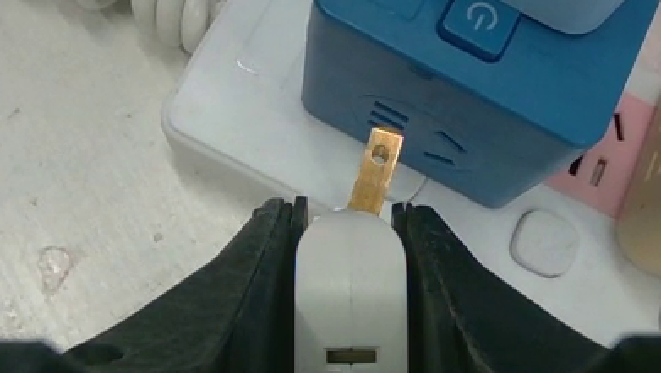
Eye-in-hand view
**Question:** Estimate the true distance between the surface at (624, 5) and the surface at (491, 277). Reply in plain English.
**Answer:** 6.5 cm or so.

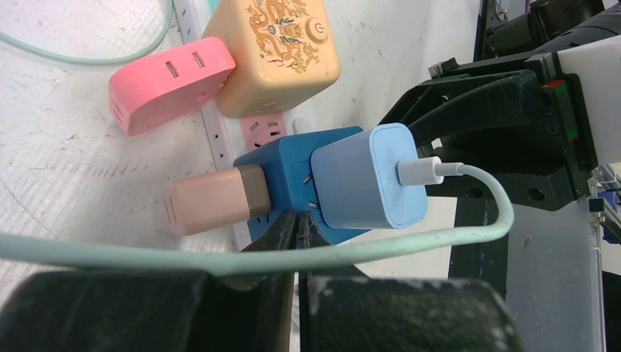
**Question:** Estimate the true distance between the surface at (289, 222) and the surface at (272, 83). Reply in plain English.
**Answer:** 7.1 cm or so.

